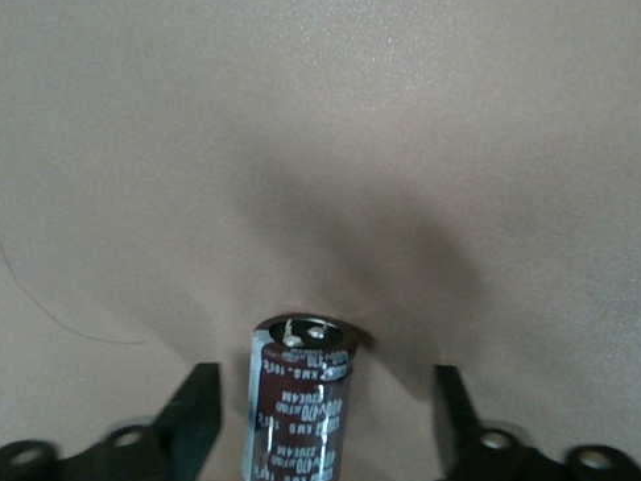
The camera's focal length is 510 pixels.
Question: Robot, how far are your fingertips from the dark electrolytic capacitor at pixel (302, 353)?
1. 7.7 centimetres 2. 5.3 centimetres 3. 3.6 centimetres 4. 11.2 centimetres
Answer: 3

